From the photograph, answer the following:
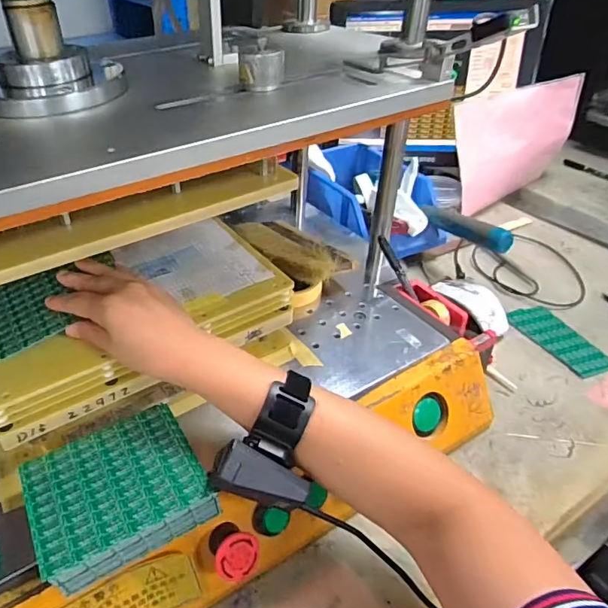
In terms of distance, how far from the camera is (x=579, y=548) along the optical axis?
514 mm

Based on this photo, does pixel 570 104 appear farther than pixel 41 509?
Yes

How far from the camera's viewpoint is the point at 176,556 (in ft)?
1.265

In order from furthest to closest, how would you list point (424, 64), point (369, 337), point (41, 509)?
point (369, 337) > point (424, 64) > point (41, 509)

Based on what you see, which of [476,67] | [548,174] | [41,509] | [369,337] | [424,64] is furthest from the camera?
[548,174]

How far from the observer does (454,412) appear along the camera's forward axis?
1.782 ft

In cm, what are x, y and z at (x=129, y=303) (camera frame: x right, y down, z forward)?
(-13.9, -0.1, 37.2)

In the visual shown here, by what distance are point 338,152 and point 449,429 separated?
56.6 centimetres

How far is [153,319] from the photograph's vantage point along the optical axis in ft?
1.223

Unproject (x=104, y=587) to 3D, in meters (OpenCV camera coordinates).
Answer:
(-0.153, 0.214, 0.363)

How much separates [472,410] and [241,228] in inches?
14.50

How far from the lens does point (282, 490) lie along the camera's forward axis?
36.4 centimetres

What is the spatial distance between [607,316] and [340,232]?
37.8 cm

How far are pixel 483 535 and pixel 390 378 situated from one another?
19.4 centimetres

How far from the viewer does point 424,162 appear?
94.2 cm

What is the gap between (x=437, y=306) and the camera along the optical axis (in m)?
0.623

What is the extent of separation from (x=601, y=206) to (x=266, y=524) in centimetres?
88.6

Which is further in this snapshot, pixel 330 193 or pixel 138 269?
pixel 330 193

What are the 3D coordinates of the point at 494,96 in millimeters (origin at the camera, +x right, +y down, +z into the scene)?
(307, -347, 864)

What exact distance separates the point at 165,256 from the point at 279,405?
23.2 centimetres

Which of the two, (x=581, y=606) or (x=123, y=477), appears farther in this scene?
(x=123, y=477)

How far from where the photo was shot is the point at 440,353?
1.797 ft

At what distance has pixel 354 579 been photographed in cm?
44.9
